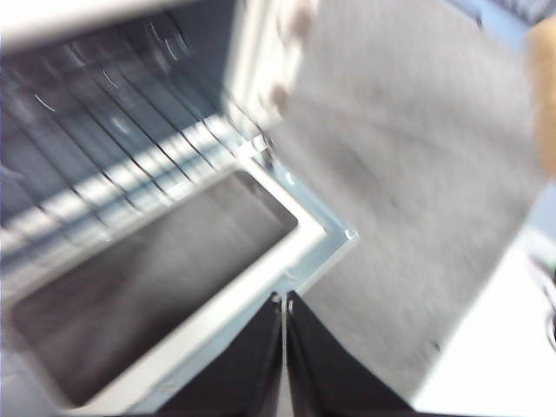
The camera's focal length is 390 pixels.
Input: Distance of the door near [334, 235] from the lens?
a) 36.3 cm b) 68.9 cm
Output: a)
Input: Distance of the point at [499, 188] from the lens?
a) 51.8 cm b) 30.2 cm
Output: a)
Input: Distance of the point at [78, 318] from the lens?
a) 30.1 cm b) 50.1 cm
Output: a)
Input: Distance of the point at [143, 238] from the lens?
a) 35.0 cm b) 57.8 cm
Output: a)
